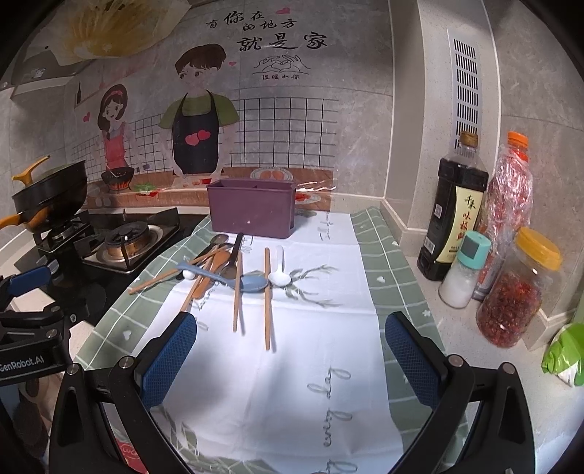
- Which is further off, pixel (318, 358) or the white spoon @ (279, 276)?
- Farther: the white spoon @ (279, 276)
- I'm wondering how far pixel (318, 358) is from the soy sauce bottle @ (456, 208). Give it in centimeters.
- It comes to 29.7 centimeters.
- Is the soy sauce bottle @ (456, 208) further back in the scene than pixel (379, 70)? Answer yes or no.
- no
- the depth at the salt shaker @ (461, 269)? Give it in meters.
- Somewhere near 0.266 meters.
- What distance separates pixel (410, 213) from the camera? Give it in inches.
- Estimated at 15.6 inches.
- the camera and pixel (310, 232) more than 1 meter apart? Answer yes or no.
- no
